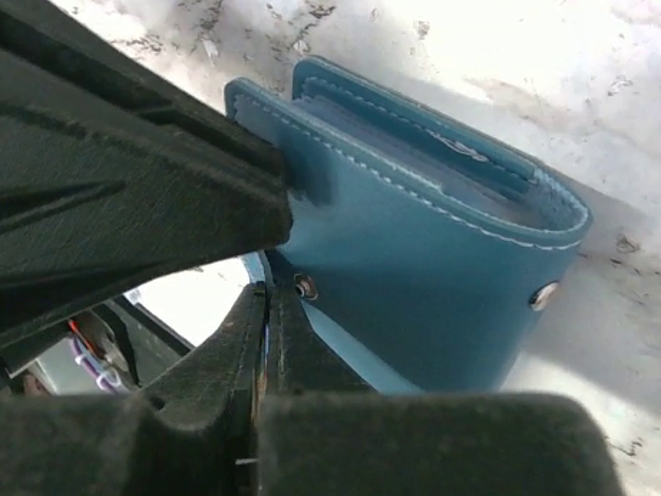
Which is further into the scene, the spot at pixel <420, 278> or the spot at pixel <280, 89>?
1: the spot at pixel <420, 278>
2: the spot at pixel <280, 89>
2
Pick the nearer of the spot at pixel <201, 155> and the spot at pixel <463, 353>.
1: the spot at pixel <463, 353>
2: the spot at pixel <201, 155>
2
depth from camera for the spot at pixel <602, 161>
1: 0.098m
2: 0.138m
1
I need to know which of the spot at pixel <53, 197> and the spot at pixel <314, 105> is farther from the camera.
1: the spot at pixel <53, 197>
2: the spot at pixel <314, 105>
2
